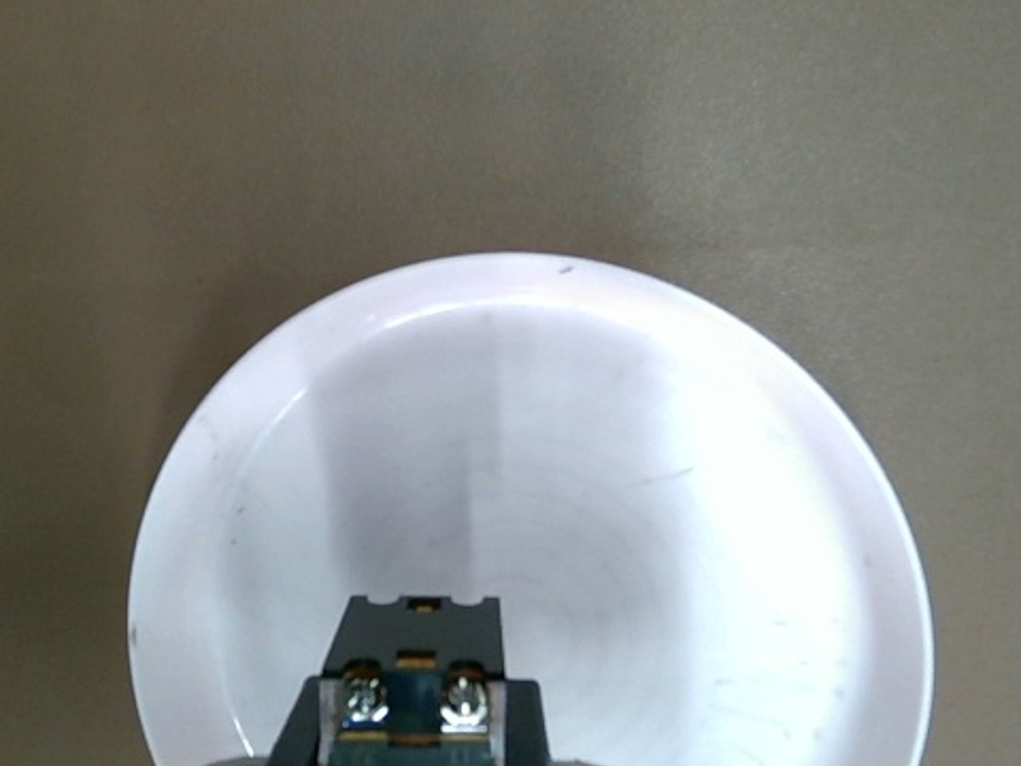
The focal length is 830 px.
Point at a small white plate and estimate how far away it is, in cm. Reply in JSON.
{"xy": [545, 433], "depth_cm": 19.8}
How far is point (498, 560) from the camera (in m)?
0.203
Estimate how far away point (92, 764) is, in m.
0.228
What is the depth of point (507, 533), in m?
0.202
